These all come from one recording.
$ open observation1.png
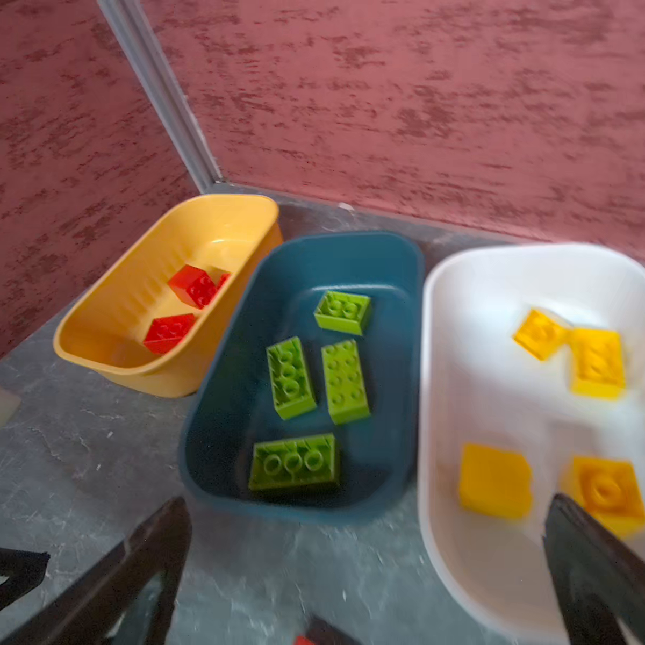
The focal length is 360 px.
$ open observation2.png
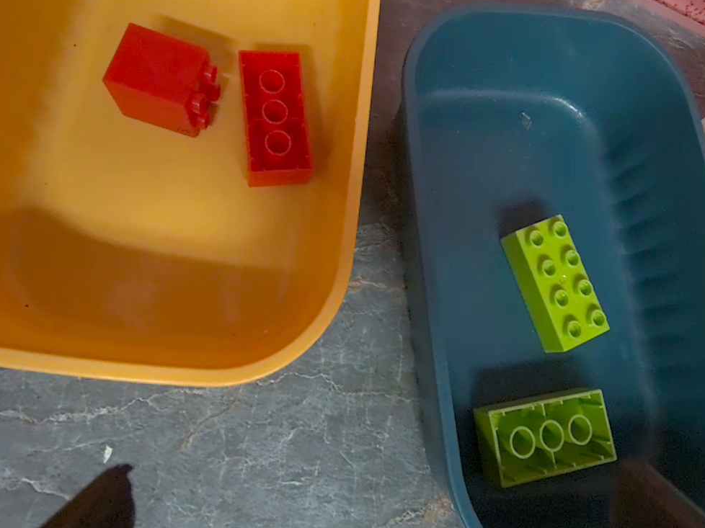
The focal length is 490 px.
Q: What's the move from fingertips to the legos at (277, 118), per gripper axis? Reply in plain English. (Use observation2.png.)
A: Should be 4.7 cm to the left, 1.5 cm up and 18.7 cm forward.
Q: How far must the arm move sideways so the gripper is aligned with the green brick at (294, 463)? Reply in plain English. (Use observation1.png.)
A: Looks like 4.9 cm to the left.
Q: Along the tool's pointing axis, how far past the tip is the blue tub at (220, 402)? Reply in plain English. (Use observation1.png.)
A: Looks like 16.8 cm.
